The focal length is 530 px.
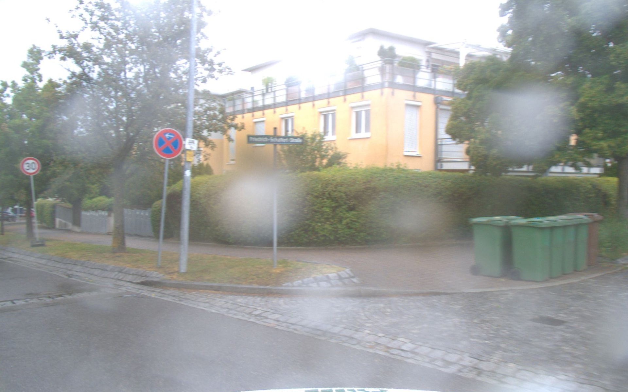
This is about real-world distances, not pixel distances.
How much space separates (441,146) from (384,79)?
12.9 ft

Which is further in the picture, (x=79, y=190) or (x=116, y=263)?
(x=79, y=190)

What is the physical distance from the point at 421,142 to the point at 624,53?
12.0 metres

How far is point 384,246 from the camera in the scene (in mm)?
14826

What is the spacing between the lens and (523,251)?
953cm

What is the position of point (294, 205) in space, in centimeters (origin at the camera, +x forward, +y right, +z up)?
(1612, -76, -37)

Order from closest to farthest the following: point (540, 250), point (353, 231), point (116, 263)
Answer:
1. point (540, 250)
2. point (116, 263)
3. point (353, 231)

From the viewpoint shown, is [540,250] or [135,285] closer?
[540,250]

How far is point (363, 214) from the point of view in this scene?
1496 centimetres

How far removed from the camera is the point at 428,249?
45.4 feet

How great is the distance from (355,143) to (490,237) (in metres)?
13.2

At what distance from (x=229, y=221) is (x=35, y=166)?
22.7 ft

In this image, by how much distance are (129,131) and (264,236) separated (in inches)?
232

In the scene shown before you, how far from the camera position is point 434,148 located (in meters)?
22.8

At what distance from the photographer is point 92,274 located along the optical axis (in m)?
11.7

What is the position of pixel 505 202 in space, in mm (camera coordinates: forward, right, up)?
(15628, 5525, -269)

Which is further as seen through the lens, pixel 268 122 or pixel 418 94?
pixel 268 122

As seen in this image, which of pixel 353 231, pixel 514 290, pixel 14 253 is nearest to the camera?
pixel 514 290

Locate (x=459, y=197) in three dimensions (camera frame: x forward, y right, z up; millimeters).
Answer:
(14907, 3964, -126)

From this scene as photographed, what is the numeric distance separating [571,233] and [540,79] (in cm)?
428

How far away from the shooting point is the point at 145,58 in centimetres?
1188

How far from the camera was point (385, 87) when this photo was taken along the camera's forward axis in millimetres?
21209

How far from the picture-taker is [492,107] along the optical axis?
12652 mm
